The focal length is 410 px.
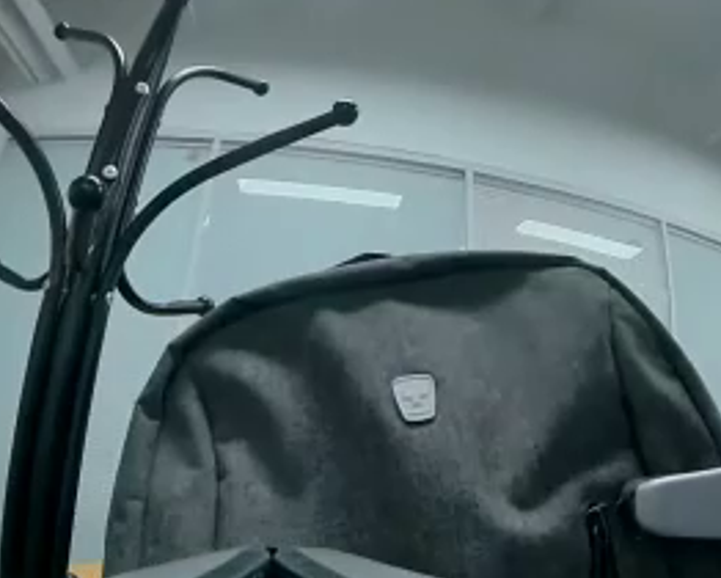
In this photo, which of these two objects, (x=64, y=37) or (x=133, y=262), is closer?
(x=64, y=37)

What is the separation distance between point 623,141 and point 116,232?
2.416 m

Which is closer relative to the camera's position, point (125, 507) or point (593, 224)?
point (125, 507)

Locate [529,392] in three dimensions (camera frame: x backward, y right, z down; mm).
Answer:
(-191, 80, 46)

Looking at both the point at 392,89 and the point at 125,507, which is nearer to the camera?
the point at 125,507

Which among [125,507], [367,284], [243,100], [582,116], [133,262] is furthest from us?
[582,116]

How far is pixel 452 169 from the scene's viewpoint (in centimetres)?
179.3

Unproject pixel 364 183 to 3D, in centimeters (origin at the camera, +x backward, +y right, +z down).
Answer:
(-171.8, 2.3, -43.1)

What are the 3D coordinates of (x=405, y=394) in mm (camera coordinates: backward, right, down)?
(-187, 21, 47)

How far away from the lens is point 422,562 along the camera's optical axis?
0.489ft

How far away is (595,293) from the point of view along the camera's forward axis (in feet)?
0.725

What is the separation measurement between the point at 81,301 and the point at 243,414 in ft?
0.537

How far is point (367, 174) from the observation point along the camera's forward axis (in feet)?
5.683

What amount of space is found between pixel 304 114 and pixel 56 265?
169.1 centimetres

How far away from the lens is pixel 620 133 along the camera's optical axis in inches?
80.00

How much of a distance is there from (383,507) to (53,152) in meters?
2.084

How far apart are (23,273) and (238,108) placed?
1.162 meters

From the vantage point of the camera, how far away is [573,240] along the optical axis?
1810 mm

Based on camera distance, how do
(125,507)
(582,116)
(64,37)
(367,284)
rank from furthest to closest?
(582,116), (64,37), (367,284), (125,507)

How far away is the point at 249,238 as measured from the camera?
156.5 cm

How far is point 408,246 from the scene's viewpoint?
1.662 meters

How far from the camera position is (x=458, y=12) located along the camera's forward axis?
2.047 meters
